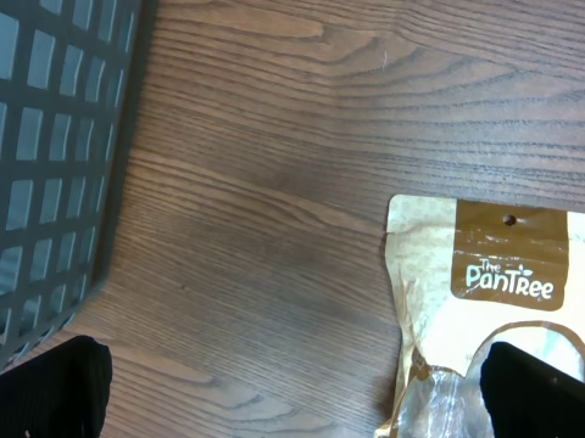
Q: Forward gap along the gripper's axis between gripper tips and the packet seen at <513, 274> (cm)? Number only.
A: 13.6
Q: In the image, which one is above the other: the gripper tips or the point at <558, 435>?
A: The gripper tips
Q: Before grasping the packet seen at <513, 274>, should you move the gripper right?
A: Yes
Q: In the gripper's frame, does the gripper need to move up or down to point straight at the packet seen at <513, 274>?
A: down
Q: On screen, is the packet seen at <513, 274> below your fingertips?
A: No
